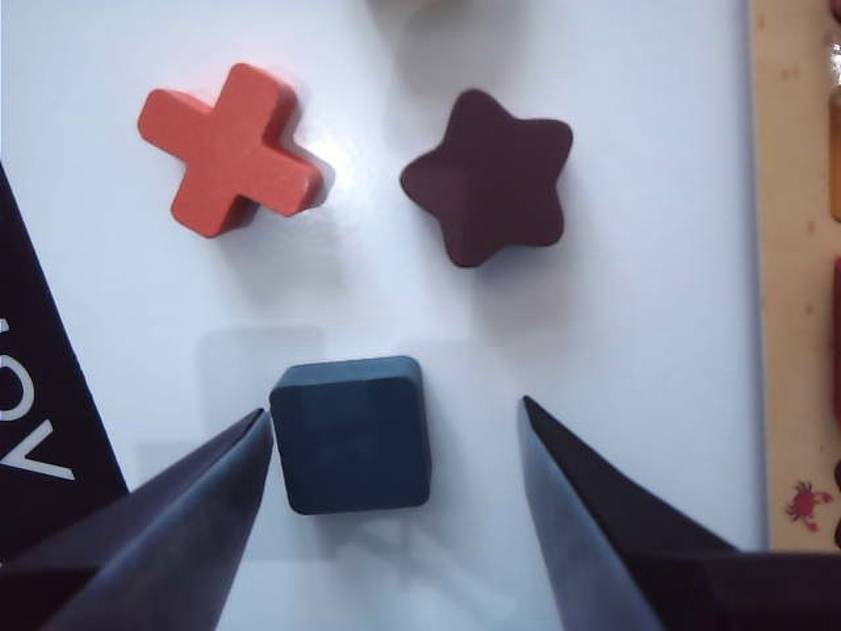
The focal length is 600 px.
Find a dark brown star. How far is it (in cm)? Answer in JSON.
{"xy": [489, 180], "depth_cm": 11.9}
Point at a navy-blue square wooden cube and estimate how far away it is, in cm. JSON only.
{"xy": [348, 417], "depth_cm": 13.4}
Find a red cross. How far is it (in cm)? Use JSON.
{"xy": [226, 143], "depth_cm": 12.0}
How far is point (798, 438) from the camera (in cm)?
13.6
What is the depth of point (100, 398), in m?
0.153
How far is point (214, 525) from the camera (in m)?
0.088
